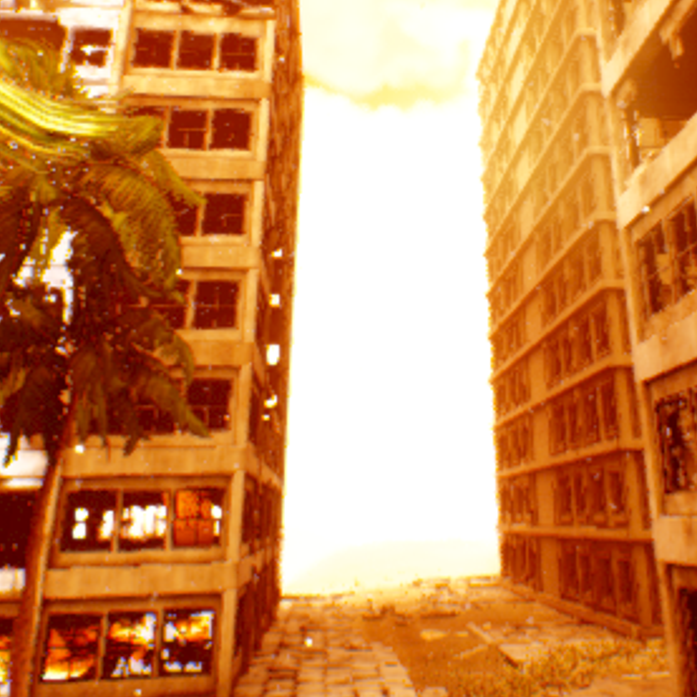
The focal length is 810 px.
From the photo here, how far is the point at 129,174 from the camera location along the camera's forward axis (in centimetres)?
1430

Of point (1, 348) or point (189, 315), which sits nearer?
point (1, 348)

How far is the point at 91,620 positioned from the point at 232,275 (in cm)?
2366

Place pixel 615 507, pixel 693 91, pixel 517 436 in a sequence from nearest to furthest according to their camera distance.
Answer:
pixel 693 91
pixel 615 507
pixel 517 436

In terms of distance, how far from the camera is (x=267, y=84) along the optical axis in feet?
88.9

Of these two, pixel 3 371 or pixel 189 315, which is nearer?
pixel 3 371

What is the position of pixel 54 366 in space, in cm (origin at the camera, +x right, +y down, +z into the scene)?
(-497, 8, 1507)

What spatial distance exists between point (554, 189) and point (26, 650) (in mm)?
31434

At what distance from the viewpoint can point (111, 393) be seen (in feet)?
46.8

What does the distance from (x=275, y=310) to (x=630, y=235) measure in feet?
106

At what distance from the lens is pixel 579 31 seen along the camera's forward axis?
3373cm

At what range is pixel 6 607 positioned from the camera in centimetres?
2437

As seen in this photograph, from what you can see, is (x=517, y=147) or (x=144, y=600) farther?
(x=517, y=147)

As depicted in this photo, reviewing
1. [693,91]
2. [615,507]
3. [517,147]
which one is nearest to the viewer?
[693,91]

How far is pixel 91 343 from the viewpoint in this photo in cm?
1498

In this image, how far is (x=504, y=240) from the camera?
52.1 m

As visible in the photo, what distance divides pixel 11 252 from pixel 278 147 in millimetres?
19625

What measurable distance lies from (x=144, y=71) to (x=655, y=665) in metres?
23.1

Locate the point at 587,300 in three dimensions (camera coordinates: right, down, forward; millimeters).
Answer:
(10276, -2201, 33706)

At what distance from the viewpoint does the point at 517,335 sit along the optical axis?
49.0 meters

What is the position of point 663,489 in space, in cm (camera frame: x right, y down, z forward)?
(559, 234, 1444)

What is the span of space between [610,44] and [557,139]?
75.8ft

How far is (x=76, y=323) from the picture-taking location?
54.3ft
